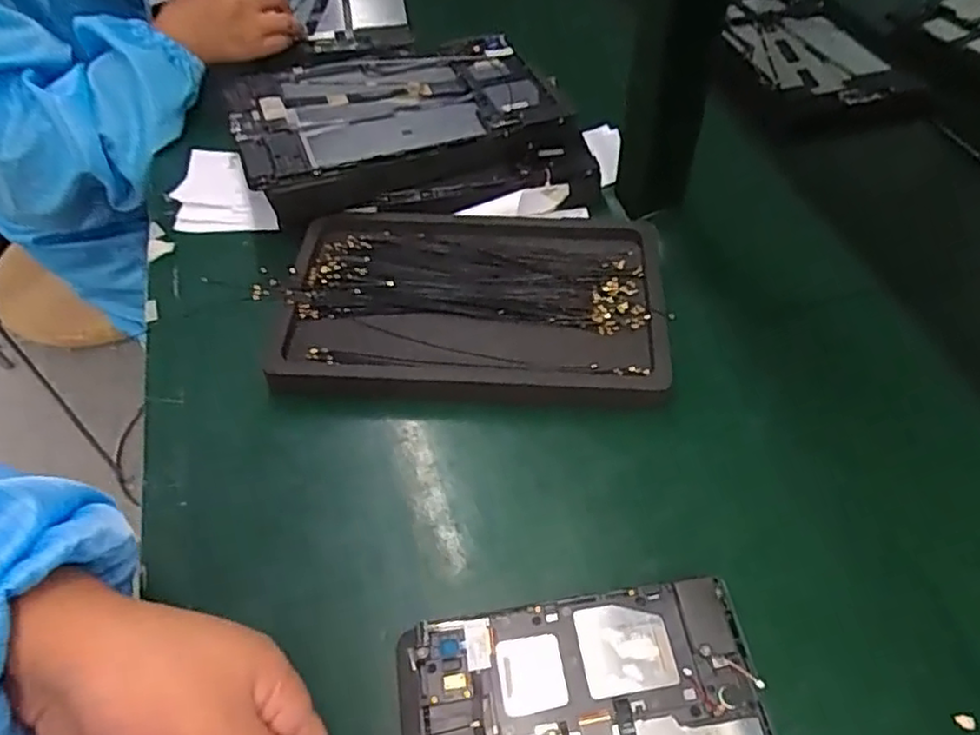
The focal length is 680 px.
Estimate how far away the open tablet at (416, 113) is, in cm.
53.4
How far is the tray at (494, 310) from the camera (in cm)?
45.8
